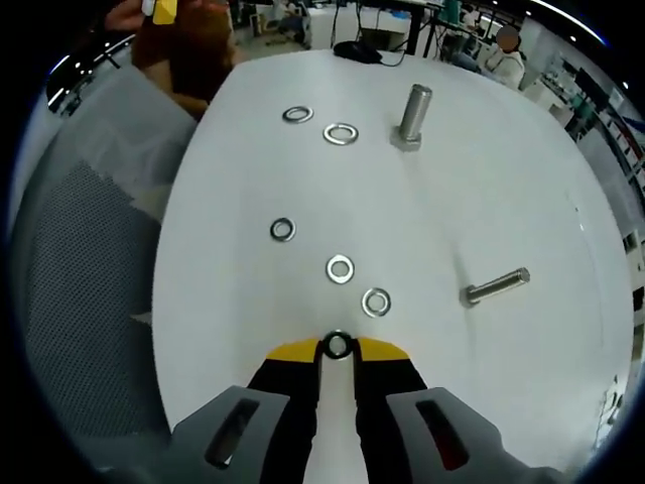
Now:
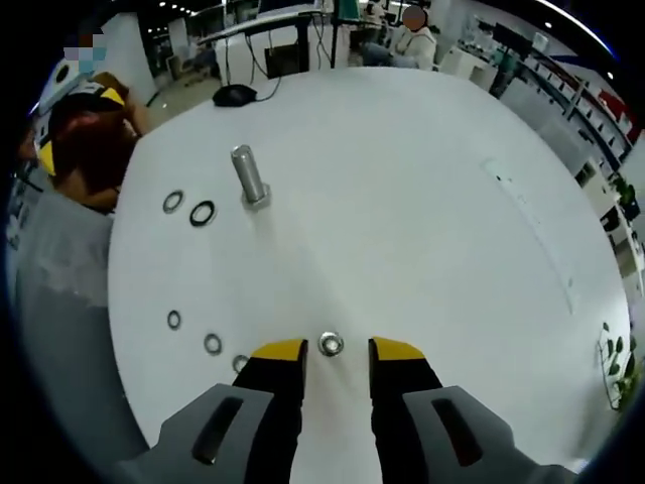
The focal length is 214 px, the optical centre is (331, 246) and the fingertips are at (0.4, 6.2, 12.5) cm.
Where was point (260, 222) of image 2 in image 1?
[408, 161]
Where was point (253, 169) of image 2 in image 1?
[423, 110]
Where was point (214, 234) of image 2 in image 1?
[348, 158]
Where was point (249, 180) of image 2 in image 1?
[414, 119]
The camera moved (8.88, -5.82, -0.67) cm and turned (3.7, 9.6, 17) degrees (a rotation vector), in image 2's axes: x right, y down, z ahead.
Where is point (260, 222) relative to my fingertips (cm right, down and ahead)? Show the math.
In image 1: (408, 161)
Lens distortion: too large to triangulate
Depth by eye ≈ 20.4 cm
Right of the camera ≈ -7.0 cm
Down from the camera ≈ -2.4 cm
Offset = (right, down, depth) - fingertips = (-7.0, -2.4, 20.4) - (0.4, 6.2, 12.5) = (-7.4, -8.6, 7.9) cm
If I closed now, would that point be between the fingertips? no
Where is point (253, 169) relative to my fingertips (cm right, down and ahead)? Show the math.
In image 1: (423, 110)
Lens distortion: too large to triangulate
Depth by eye ≈ 17.4 cm
Right of the camera ≈ -6.9 cm
Down from the camera ≈ -6.8 cm
Offset = (right, down, depth) - fingertips = (-6.9, -6.8, 17.4) - (0.4, 6.2, 12.5) = (-7.3, -13.0, 4.9) cm
If I closed now, would that point be between the fingertips? no
